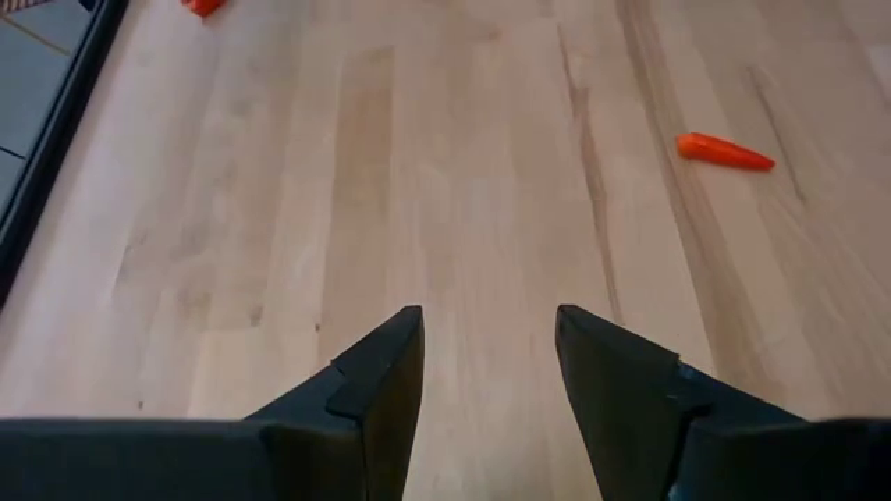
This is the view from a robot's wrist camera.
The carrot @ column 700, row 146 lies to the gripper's right.
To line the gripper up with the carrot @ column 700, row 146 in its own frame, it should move 5.8 in right and 0.9 in up.
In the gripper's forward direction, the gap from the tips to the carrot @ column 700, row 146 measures 7.5 in.
